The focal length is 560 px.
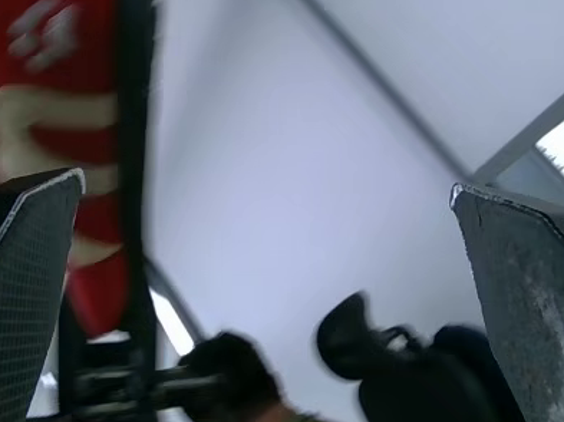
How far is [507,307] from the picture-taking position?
92 millimetres

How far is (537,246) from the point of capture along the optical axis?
83 mm

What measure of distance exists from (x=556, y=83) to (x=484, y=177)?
20.1 cm

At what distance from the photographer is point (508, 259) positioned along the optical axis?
0.298 ft

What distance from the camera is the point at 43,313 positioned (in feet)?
0.277

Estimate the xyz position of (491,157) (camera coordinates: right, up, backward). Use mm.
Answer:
(365, 96, -1011)

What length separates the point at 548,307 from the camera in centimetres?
8.0

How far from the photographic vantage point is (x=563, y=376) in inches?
3.08

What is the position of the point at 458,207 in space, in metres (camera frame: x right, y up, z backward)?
(0.033, 0.001, -0.109)

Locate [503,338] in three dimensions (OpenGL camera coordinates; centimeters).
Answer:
(3.5, -2.0, -9.4)

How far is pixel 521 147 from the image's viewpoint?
0.984 m

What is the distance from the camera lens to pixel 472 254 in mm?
105

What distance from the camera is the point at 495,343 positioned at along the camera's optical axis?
0.096 metres
